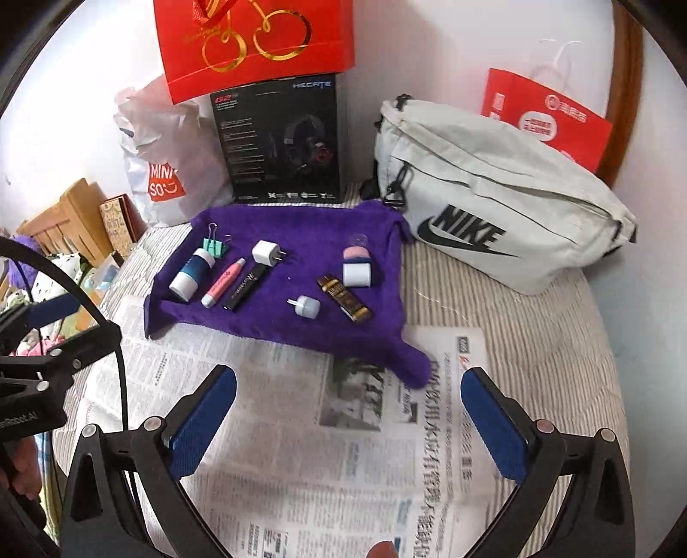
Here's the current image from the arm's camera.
Estimate how far from the lens the spot at pixel x=264, y=311 is.
approx. 12.3 in
How far off is the spot at pixel x=264, y=311 from the spot at pixel x=311, y=228?
approx. 6.1 in
Find the depth of the spot at pixel x=311, y=228.
approx. 15.6 in
How far does the spot at pixel x=556, y=332 lie from the point of view of this shot?
approx. 11.2 in
How far into the scene is the spot at pixel x=353, y=388, counting from the camera?
approx. 10.1 in
Estimate how far the spot at pixel x=277, y=147 lies from the spot at pixel x=353, y=388 in the physical scene.
approx. 14.8 in
From this vantage point, how far off is the spot at pixel x=189, y=115?
approx. 12.7 in
